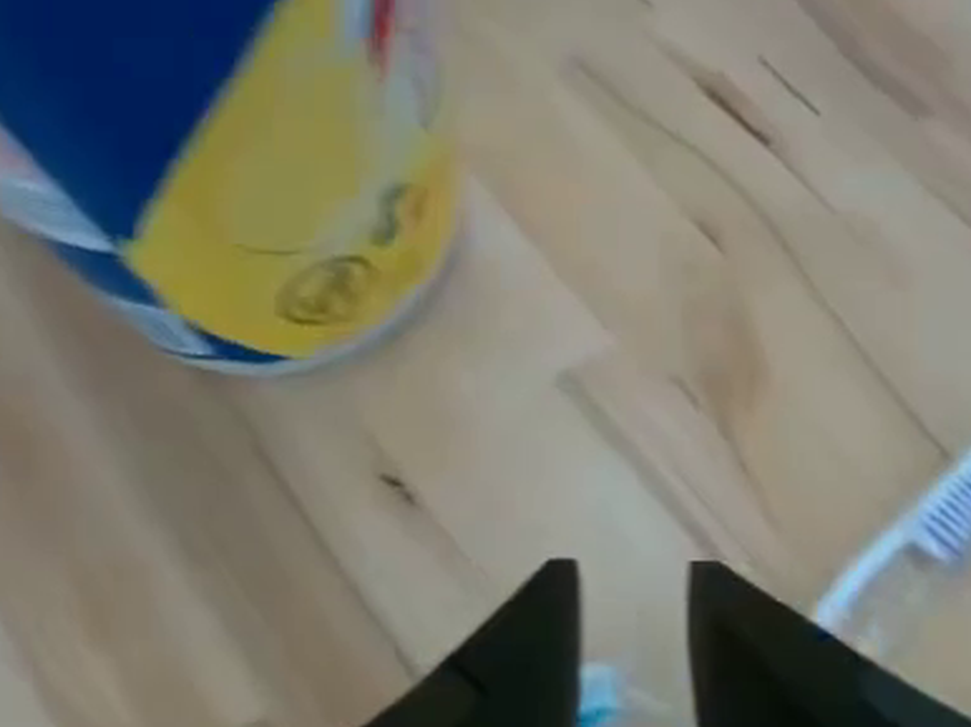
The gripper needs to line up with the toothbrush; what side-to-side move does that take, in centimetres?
9.5 centimeters right
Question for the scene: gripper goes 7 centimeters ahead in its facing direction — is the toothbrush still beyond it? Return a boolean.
true
